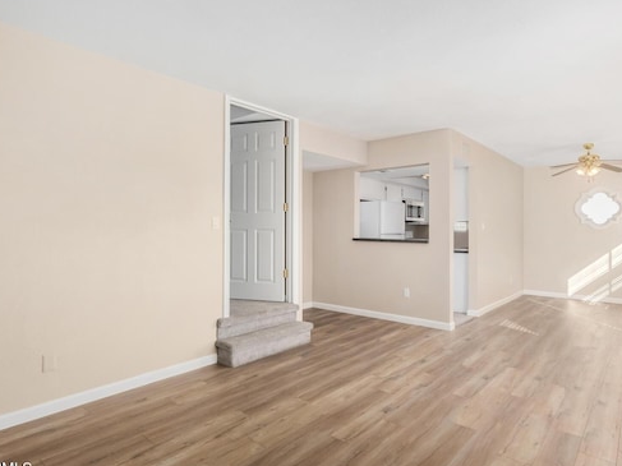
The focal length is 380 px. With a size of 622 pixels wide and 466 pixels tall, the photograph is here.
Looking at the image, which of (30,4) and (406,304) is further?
(406,304)

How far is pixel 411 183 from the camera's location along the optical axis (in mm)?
8136

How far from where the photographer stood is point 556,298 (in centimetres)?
659

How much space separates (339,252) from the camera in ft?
19.1

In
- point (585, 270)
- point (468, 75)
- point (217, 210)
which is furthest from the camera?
point (585, 270)

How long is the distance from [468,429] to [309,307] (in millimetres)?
3960

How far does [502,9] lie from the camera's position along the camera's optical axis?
1985mm

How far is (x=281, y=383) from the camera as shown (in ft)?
10.4

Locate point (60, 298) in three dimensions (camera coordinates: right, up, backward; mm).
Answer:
(-1687, -437, -2810)

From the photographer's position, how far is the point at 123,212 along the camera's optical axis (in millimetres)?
3083

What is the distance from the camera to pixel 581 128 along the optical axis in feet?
14.0

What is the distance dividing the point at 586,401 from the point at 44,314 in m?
3.83

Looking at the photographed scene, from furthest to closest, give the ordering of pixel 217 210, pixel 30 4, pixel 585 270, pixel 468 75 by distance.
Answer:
pixel 585 270 > pixel 217 210 > pixel 468 75 > pixel 30 4

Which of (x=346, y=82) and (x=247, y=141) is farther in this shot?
(x=247, y=141)

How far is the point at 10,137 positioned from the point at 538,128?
5.02 meters

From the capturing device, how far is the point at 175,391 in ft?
10.1

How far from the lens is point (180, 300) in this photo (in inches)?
135

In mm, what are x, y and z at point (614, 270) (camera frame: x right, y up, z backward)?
(5258, -641, -6099)

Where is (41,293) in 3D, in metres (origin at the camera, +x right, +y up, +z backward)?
(-1.76, -0.39, -2.74)

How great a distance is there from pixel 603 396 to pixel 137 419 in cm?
332

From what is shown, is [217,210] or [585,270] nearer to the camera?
[217,210]

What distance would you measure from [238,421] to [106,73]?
267 cm

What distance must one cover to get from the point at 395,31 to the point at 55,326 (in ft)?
9.76
